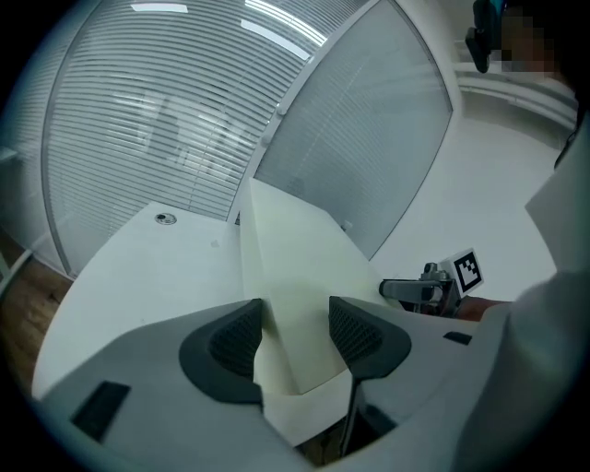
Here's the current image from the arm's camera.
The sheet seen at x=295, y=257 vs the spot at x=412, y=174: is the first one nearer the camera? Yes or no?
Yes
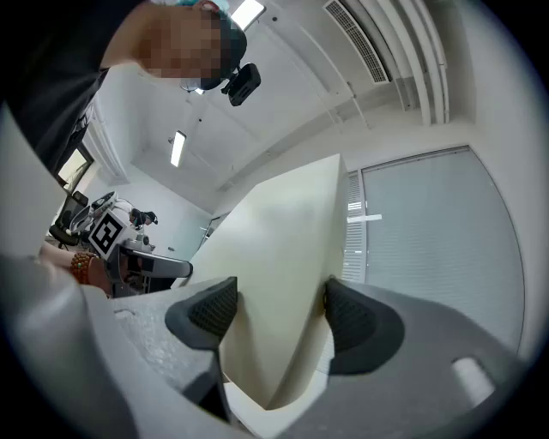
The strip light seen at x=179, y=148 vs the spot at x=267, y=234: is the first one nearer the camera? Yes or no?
No
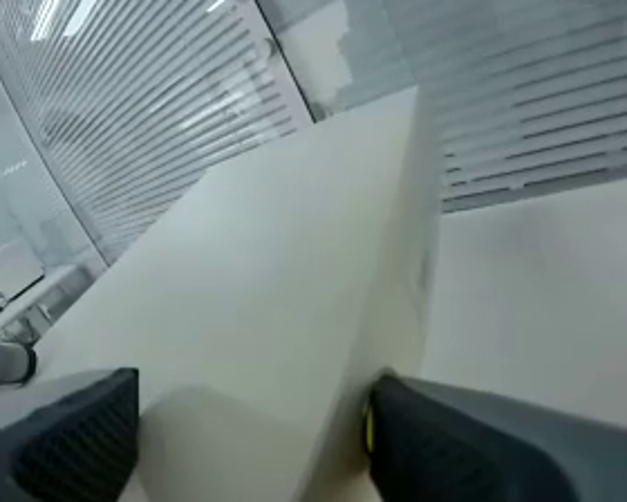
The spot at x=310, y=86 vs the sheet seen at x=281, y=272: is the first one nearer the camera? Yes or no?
No
